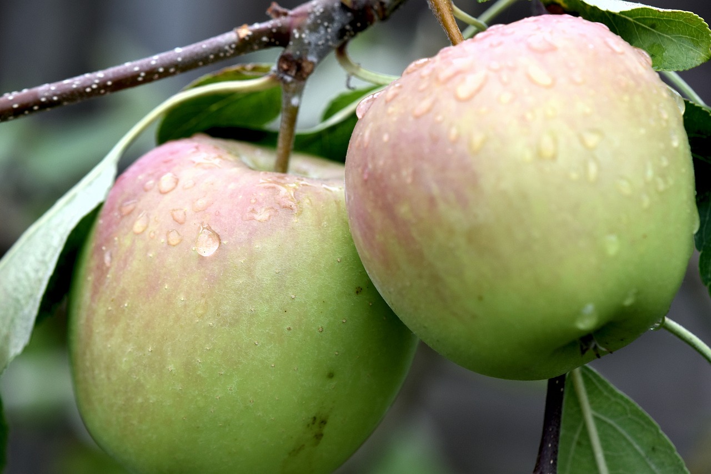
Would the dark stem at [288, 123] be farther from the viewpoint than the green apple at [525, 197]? yes
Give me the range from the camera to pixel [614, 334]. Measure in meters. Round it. Looks like 0.22 m.
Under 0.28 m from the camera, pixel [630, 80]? yes
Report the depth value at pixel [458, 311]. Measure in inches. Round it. Approximately 8 in.
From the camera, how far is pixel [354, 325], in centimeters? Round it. I'd estimate 25 cm.
